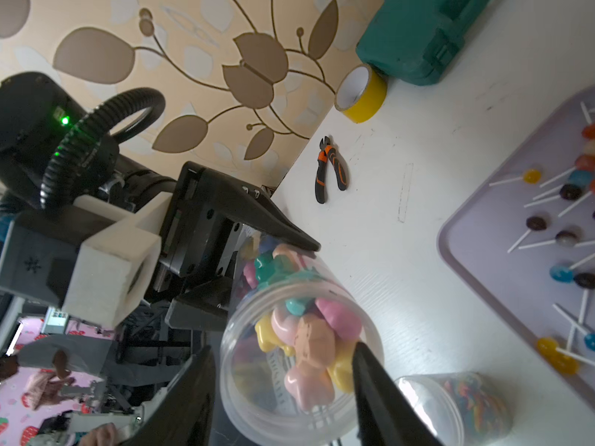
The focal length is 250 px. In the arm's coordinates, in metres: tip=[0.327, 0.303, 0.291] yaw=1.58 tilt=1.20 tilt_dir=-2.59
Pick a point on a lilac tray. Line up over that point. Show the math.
Lilac tray: at (510, 279)
Spot straight below the gripper: (302, 360)
Error right in the picture ~ 0.027 m
Error up in the picture ~ 0.066 m
Picture right, in the arm's axes = (cos(yaw), sin(yaw)) = (cos(1.58), sin(1.58)) = (-0.009, 1.000)
Picture up, in the arm's axes = (-sin(yaw), cos(yaw)) = (-1.000, -0.009)
Move = error right * picture right + error up * picture up = 0.027 * (-0.009, 1.000) + 0.066 * (-1.000, -0.009) = (-0.066, 0.026) m
Goal = tip + move = (0.327, 0.303) + (-0.066, 0.026) = (0.261, 0.329) m
Distance to move = sqrt((-0.066)**2 + 0.026**2) = 0.071 m
Lined up to begin with (within 0.02 m)? 0.071 >= 0.02, so no
